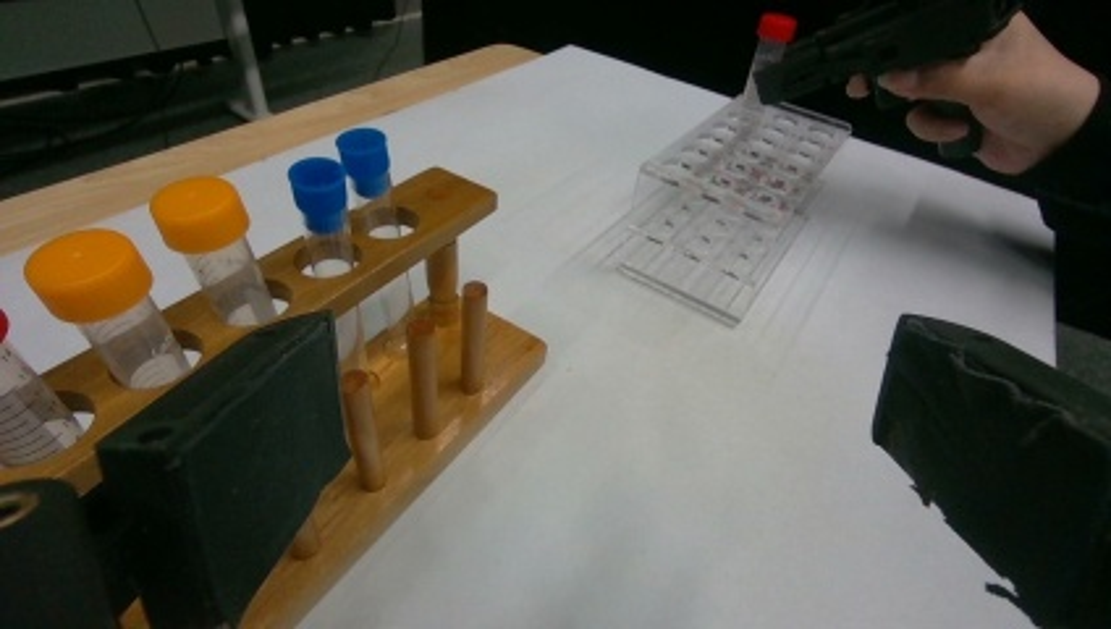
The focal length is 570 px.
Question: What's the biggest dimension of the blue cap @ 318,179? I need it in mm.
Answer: 22 millimeters.

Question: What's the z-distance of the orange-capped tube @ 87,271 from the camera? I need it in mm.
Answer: Its depth is about 124 millimeters.

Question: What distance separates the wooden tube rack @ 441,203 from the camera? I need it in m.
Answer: About 0.231 meters from the camera.

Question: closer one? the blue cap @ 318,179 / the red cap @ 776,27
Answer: The blue cap, by the look of it.

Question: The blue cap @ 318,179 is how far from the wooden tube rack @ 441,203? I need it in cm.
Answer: Somewhere around 6.7 centimeters.

